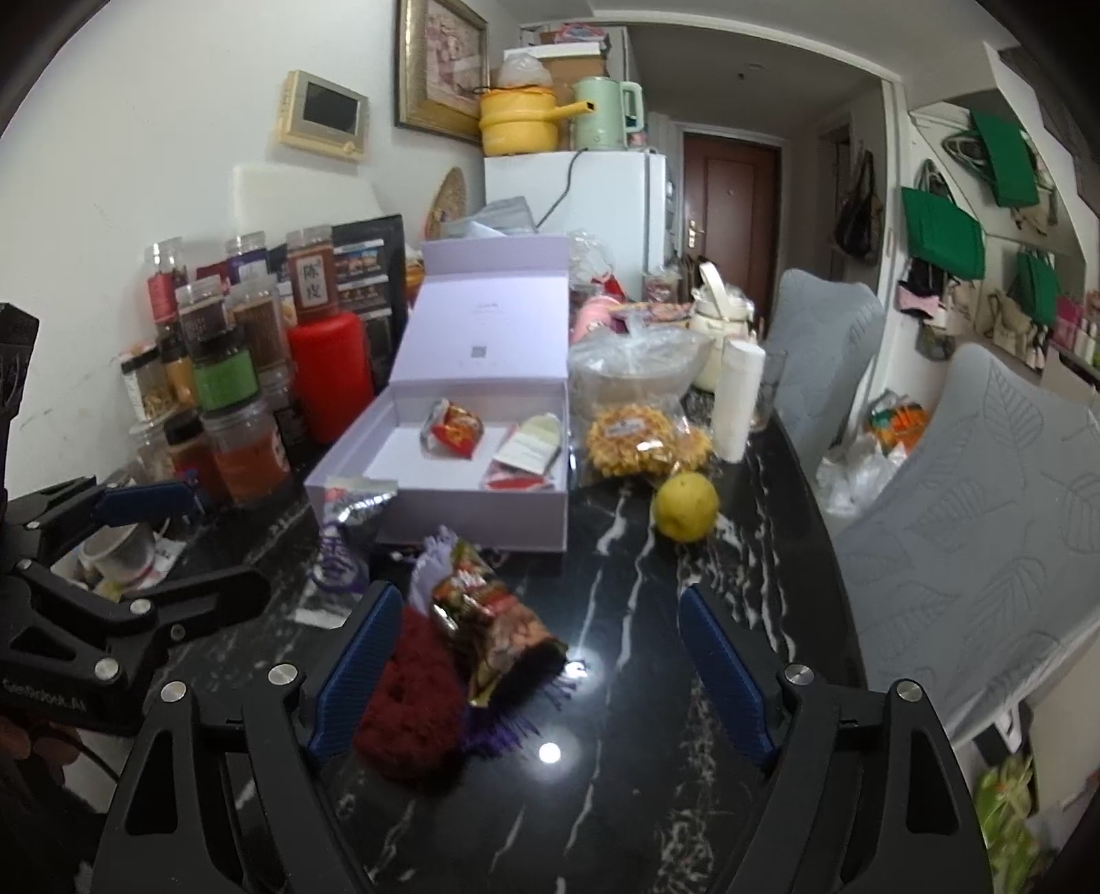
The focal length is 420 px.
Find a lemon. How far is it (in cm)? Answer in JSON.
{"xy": [685, 504], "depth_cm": 31.2}
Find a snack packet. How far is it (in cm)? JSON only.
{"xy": [475, 609], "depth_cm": 21.4}
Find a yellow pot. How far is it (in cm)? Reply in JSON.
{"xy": [521, 119], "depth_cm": 84.2}
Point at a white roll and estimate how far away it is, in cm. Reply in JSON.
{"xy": [742, 358], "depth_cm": 38.4}
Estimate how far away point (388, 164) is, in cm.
71.2
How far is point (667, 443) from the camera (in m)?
0.40
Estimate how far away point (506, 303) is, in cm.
55.1
